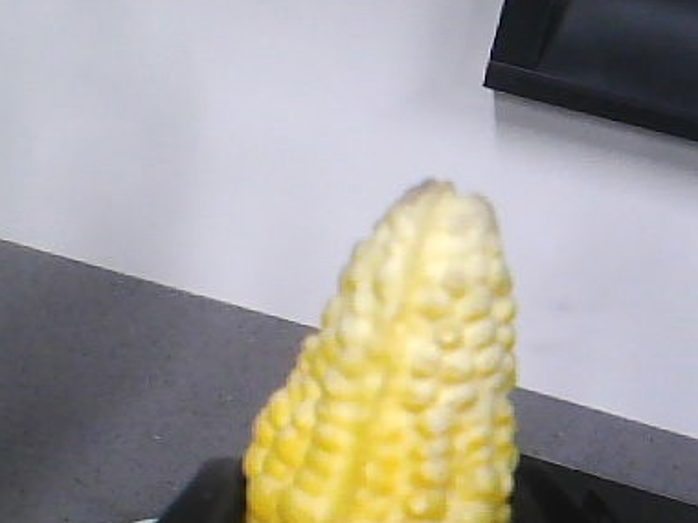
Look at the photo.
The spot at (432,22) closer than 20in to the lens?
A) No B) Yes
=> A) No
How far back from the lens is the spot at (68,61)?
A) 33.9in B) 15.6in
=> A) 33.9in
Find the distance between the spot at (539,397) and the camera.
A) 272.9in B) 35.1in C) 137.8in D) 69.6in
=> B) 35.1in
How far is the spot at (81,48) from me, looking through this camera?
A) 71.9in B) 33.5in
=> B) 33.5in
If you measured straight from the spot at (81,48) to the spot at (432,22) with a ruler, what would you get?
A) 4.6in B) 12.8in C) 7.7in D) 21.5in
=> B) 12.8in
